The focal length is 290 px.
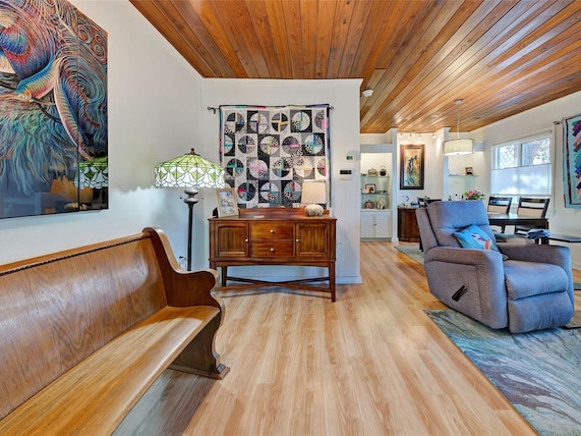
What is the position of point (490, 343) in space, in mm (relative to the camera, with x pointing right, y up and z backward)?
(1465, -917, -2093)

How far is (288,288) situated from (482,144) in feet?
18.3

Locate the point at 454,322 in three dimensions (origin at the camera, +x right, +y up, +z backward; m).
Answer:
(1.39, -0.89, -2.45)

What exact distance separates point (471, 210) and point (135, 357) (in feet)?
10.0

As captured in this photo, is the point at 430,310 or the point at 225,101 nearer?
the point at 430,310

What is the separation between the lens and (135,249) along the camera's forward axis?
1702 mm

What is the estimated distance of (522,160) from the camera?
521 centimetres

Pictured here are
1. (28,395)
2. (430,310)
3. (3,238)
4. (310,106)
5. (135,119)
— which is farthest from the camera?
(310,106)

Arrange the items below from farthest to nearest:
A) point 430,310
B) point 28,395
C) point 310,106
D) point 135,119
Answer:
point 310,106
point 430,310
point 135,119
point 28,395

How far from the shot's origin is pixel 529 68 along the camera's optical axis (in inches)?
126

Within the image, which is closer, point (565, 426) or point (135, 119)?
point (565, 426)

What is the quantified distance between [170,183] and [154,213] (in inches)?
17.0

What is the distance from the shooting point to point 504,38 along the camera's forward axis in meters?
2.56

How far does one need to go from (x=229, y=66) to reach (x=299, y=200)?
64.3 inches

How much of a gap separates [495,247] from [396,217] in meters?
3.91

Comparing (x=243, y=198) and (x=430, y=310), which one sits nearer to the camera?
(x=430, y=310)

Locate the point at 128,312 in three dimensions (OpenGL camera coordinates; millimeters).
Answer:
(-833, -486, -1552)

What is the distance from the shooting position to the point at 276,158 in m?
3.51

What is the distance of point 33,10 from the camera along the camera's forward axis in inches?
53.0

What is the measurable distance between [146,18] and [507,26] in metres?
2.91

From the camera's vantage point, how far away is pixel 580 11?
2.16m

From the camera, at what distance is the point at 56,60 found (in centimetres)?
146

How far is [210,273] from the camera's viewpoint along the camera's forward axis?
70.5 inches
